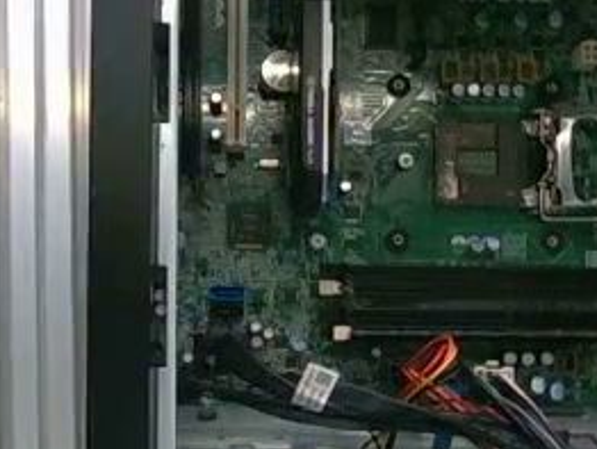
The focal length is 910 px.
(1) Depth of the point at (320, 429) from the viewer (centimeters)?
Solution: 42.6cm
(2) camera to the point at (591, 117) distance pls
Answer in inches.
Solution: 17.7in
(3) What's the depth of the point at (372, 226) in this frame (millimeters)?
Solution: 441mm
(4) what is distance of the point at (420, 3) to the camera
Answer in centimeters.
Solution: 45.9cm
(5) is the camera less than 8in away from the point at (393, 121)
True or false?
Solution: false
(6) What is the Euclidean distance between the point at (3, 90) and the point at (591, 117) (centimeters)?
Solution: 28.9cm
